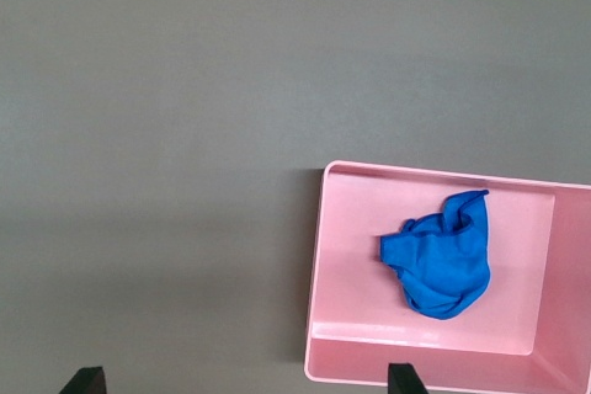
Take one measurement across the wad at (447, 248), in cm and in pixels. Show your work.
Physical size ~ 11.6 cm
Edge pixels: (428, 215), (476, 300)
Apparent size = sqrt((476 - 428)**2 + (300 - 215)**2) = 98 px
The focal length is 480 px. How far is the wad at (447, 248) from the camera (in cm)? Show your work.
Depth = focal length * physical size / apparent size = 480 * 11.6 / 98 = 56.8 cm
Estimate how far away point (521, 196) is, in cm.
61.0
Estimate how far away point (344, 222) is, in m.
0.608
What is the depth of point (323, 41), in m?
0.590
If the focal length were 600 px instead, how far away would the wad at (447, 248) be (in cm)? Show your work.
Depth = focal length * physical size / apparent size = 600 * 11.6 / 98 = 71.0 cm
